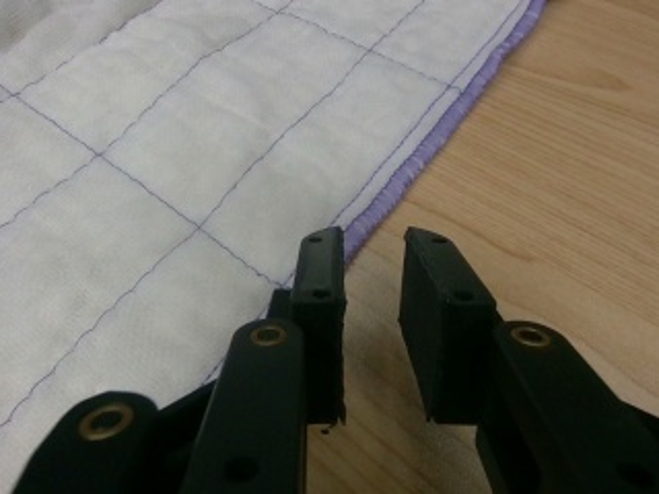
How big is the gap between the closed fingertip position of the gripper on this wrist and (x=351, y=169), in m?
0.048

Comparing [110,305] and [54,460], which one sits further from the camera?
[110,305]

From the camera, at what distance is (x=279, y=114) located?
16.0cm

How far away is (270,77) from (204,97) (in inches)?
1.02

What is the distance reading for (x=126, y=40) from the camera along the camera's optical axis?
17.8 centimetres

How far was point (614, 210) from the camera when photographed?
144mm

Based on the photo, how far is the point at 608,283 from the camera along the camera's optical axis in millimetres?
131

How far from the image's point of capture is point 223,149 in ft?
0.498

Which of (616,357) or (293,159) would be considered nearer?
(616,357)

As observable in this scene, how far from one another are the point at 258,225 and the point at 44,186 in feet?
0.233

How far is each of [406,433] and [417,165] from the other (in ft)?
0.276

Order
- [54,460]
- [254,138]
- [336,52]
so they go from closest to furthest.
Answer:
[54,460]
[254,138]
[336,52]

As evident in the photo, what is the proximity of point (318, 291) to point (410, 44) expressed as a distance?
0.142 m

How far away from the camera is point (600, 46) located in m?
0.185

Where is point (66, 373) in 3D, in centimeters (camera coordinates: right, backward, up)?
(-6.7, -11.4, -3.2)

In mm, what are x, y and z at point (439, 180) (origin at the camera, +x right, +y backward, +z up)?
(36, -148, 22)

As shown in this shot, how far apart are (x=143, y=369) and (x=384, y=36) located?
154 millimetres

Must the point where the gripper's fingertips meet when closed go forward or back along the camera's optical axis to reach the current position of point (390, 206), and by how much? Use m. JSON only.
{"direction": "forward", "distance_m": 0.029}

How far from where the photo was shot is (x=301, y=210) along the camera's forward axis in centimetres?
14.0

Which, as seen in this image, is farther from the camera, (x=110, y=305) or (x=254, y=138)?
(x=254, y=138)

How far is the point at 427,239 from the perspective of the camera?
8.8 centimetres

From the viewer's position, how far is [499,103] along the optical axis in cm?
16.6

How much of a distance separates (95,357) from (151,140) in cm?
7.5

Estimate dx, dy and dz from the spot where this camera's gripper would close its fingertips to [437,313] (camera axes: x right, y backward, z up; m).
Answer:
(0.009, 0.041, -0.004)

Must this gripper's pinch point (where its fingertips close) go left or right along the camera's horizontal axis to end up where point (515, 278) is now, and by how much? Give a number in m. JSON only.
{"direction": "right", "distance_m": 0.046}

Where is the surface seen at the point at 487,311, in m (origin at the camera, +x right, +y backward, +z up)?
(0.024, -0.070, -0.010)

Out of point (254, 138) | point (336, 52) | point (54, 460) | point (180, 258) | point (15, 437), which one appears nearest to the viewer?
point (54, 460)
